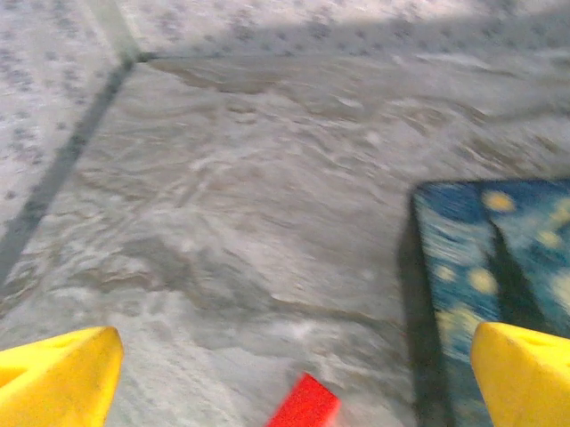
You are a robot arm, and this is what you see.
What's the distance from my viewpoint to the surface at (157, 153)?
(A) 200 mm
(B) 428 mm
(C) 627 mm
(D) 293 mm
B
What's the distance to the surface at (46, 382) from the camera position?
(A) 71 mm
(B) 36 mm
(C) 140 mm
A
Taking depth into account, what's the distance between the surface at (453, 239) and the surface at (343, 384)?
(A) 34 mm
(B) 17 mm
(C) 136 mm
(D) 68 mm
C
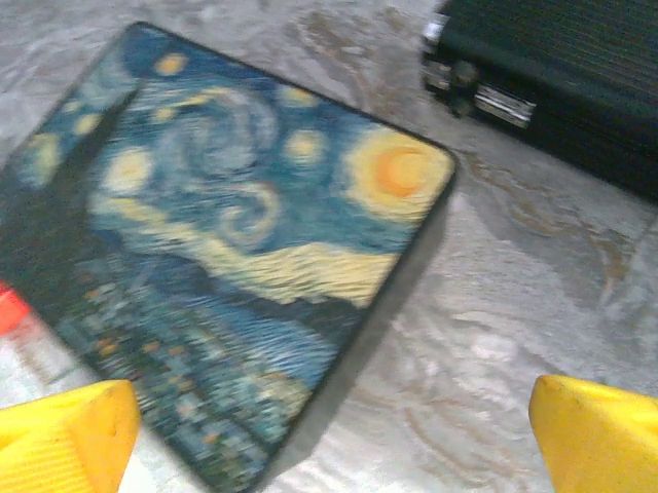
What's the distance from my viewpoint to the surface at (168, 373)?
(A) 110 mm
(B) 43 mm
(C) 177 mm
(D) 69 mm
C
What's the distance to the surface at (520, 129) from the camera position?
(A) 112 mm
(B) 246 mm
B
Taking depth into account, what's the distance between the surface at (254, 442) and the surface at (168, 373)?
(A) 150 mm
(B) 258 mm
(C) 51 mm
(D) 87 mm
C
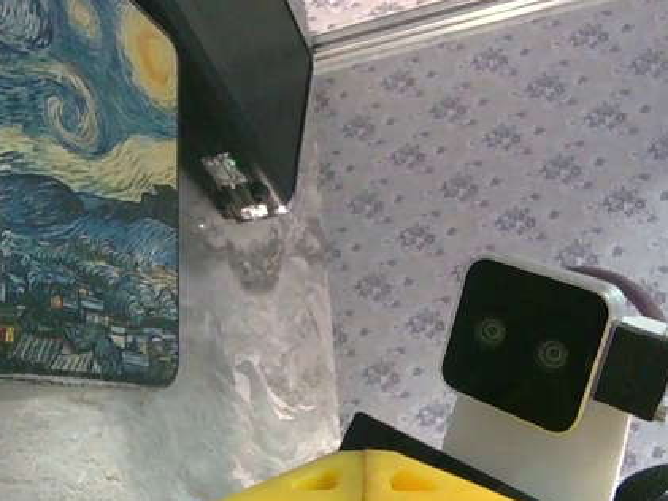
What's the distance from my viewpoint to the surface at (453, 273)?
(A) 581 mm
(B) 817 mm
B
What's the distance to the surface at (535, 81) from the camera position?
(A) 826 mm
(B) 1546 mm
A
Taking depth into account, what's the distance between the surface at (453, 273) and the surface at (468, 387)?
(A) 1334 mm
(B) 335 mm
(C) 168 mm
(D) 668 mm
D
